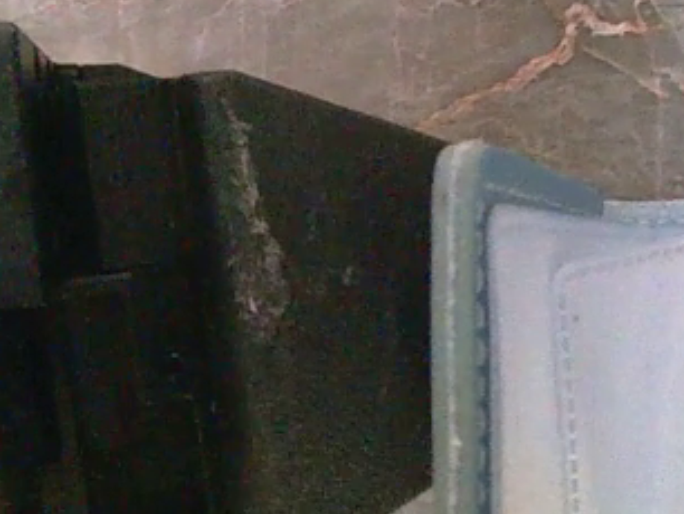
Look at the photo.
### what is distance of point <153, 499> to the camera
(Unit: cm) Just the number.
9.6

### In the actual world, point <153, 499> is how far from point <680, 45>? (Unit: cm) Just the number.
9.6

### Farther one, point <173, 329> or point <680, 45>?
point <680, 45>

### dist point <244, 41> to point <390, 251>? (Unit: cm) Just the number.
11.1

